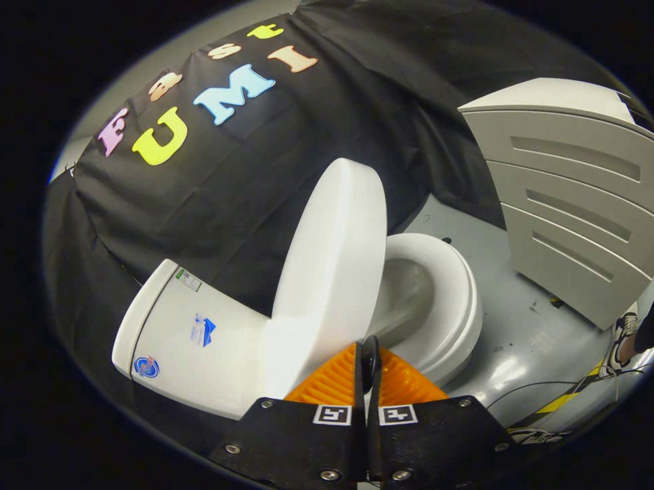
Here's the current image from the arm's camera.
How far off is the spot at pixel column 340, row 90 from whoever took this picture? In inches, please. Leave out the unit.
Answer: 34.5
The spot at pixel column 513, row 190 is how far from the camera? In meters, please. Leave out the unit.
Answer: 0.303
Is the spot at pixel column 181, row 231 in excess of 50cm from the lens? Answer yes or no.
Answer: yes
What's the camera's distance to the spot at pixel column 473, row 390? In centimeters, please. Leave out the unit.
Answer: 37.5
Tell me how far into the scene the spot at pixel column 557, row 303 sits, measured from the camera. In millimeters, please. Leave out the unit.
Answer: 350
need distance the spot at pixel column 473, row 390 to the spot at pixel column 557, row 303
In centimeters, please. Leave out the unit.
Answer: 38.0
